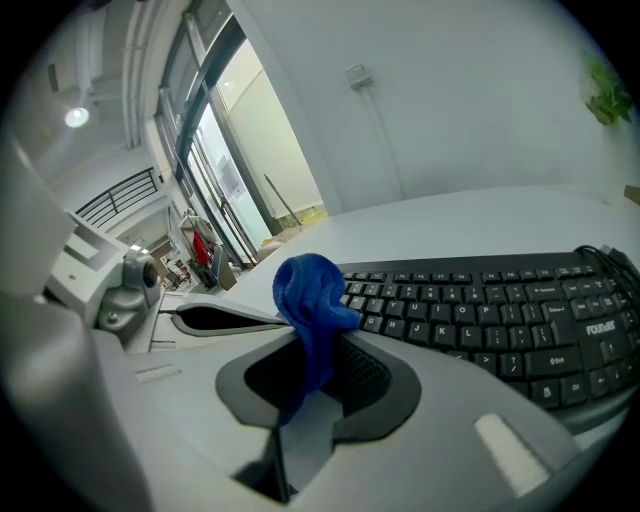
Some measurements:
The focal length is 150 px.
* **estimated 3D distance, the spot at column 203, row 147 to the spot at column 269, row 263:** 239.0 cm
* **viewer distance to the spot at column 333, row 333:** 9.7 cm
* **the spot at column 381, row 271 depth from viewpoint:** 17.2 cm
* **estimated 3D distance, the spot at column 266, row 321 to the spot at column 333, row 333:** 6.0 cm
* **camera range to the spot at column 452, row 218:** 25.0 cm
